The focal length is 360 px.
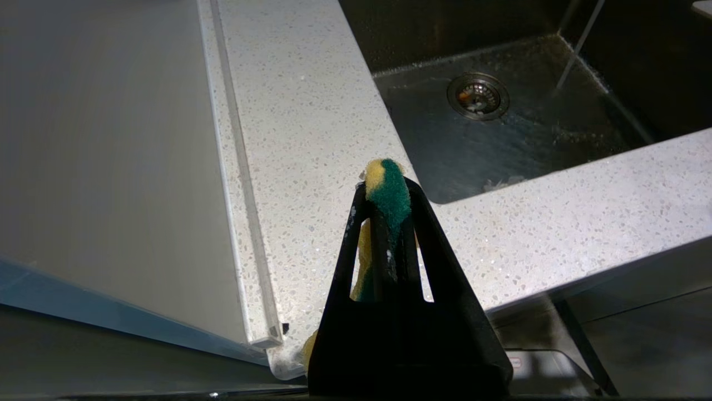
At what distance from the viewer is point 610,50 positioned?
685 millimetres

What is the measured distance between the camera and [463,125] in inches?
26.19

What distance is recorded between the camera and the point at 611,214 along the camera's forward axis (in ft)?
1.068

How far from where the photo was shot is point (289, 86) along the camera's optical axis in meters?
0.413

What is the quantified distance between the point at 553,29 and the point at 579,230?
0.615 metres

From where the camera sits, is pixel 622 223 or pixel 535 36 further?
pixel 535 36

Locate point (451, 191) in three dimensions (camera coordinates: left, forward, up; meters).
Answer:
(-0.159, 0.600, 0.024)

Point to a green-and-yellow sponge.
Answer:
(389, 190)

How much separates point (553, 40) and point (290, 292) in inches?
30.71

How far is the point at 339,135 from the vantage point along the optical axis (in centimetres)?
37.8

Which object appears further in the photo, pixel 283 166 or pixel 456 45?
pixel 456 45

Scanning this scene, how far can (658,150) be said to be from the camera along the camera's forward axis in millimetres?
353

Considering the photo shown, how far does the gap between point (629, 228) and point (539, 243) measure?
8.4 cm

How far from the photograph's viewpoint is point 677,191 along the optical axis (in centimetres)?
33.3

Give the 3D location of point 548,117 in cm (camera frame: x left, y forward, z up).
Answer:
(-36.1, 67.6, 16.8)

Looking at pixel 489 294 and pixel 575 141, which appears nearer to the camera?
pixel 489 294

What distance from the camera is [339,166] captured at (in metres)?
0.359

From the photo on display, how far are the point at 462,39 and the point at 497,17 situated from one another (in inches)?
2.87
